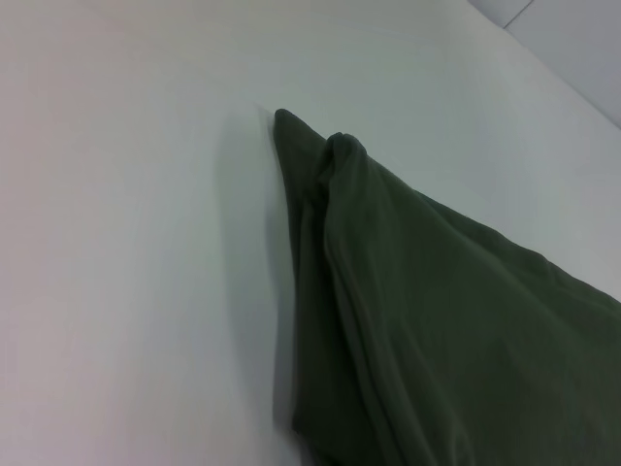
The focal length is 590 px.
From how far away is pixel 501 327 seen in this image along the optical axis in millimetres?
350

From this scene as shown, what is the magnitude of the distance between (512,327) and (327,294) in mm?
155

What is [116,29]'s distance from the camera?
0.281 meters

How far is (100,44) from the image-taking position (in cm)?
26.7

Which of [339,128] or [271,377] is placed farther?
[339,128]

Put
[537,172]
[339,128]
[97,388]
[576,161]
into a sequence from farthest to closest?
[576,161] → [537,172] → [339,128] → [97,388]

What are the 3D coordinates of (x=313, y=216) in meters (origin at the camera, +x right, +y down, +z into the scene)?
(0.005, -0.010, 0.283)

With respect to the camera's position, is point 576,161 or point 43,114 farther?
point 576,161

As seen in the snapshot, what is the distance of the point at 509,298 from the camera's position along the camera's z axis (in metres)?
0.373

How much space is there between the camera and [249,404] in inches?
7.95

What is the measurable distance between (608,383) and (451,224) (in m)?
0.146

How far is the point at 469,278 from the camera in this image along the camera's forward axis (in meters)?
0.358

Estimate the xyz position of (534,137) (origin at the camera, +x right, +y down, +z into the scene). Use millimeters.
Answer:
(249, -107, 645)

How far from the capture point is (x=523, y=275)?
414mm

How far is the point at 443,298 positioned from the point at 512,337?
0.053m

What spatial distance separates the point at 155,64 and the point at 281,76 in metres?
0.095

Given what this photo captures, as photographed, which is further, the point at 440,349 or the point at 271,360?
the point at 440,349

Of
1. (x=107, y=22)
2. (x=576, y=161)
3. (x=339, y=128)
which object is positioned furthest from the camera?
(x=576, y=161)

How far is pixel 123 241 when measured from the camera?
209 mm

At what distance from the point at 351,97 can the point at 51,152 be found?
237 millimetres

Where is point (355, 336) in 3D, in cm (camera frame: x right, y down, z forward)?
(2.2, 4.3, 25.2)

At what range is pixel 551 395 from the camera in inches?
13.32

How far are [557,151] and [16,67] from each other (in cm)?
59.4
